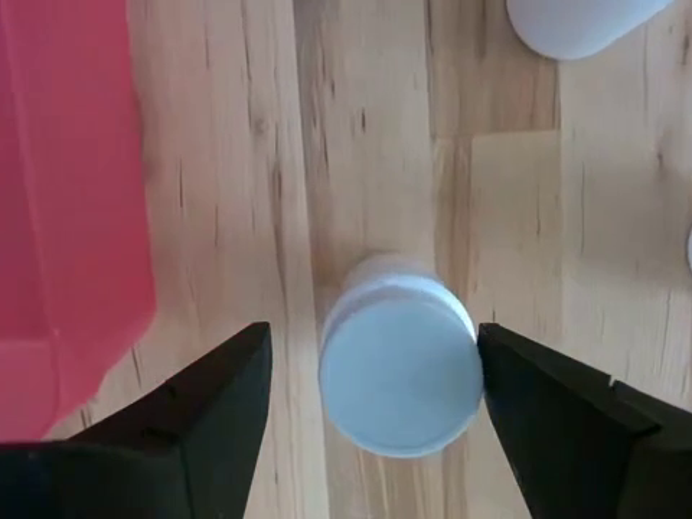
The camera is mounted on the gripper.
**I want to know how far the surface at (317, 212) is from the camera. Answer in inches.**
6.6 in

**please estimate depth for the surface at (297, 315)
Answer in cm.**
17.3 cm

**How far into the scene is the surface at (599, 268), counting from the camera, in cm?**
16.5 cm

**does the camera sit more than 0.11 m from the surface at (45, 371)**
yes

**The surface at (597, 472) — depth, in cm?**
6.6 cm

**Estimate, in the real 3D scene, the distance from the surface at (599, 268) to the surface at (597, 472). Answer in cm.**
11.5 cm

